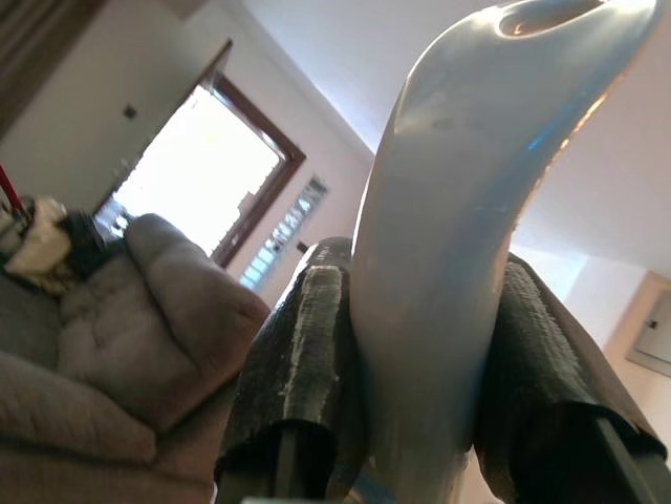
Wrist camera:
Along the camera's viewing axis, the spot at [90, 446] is 34 inches out.
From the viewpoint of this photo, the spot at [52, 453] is 33 inches away.
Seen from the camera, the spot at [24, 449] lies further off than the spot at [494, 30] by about 29 inches.
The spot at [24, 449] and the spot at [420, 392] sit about 40 inches from each other.
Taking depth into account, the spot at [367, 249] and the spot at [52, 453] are 41 inches apart.
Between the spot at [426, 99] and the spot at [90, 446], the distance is 41 inches.
